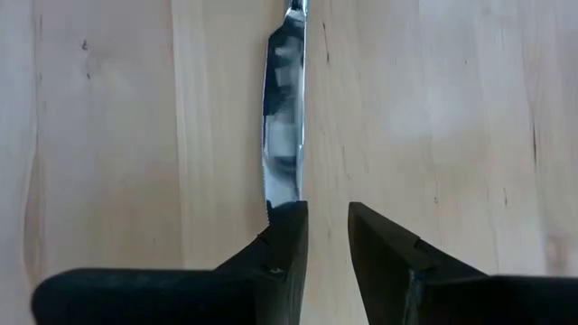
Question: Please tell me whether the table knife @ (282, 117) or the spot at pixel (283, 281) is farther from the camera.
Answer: the table knife @ (282, 117)

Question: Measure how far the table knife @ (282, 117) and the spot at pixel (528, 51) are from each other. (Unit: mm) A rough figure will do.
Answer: 217 mm

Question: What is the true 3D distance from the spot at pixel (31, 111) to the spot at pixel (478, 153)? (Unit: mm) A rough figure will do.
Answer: 244 mm

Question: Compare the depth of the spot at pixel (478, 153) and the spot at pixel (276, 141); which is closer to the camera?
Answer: the spot at pixel (276, 141)

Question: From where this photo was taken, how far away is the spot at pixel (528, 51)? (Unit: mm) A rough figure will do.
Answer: 224 mm

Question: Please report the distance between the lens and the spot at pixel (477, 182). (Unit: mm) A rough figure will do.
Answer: 195 mm

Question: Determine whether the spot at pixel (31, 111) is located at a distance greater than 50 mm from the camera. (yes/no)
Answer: yes

